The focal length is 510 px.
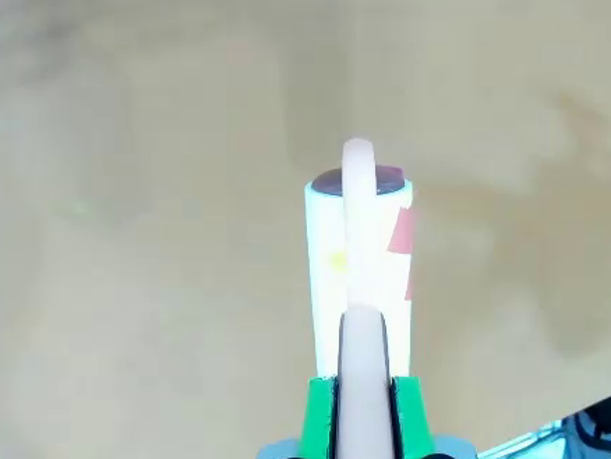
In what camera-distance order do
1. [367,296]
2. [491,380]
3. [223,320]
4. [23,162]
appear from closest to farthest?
[367,296] < [23,162] < [223,320] < [491,380]

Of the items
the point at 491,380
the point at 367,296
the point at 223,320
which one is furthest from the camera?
the point at 491,380

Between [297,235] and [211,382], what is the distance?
151 mm

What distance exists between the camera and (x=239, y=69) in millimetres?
366

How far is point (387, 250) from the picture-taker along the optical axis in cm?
18.5

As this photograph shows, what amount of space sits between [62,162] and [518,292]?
17.10 inches

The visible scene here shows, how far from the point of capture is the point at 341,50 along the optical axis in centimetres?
38.0

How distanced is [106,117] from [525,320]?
439mm

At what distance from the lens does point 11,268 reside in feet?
1.179

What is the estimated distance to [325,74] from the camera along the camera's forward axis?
38.2 cm

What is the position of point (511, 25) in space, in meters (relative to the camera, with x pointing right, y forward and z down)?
(0.179, 0.405, -0.187)

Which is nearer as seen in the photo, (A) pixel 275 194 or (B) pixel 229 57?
(B) pixel 229 57

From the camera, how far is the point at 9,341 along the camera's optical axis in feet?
1.220

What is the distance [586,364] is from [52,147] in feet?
1.998

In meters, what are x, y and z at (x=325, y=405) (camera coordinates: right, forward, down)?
(0.005, 0.124, 0.045)

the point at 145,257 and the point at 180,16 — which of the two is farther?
the point at 145,257

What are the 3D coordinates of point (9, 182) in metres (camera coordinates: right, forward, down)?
(-0.228, 0.344, -0.040)

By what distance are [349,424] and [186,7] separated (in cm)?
32.7

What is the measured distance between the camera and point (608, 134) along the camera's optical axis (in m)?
0.459

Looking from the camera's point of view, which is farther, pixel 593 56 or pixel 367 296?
pixel 593 56

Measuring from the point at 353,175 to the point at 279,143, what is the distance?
0.221 meters

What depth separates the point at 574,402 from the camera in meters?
0.548

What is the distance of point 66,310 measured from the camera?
379 mm
